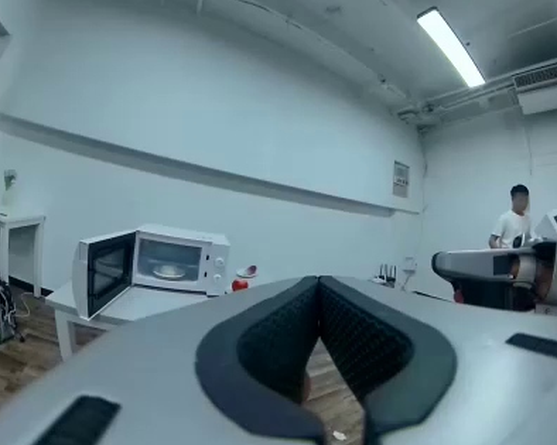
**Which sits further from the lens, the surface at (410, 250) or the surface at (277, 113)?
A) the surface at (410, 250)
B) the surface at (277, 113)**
A)

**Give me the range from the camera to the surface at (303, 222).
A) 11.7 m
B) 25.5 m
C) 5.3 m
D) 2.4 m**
D)

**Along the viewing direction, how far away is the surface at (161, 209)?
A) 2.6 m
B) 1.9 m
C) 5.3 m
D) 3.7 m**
B)

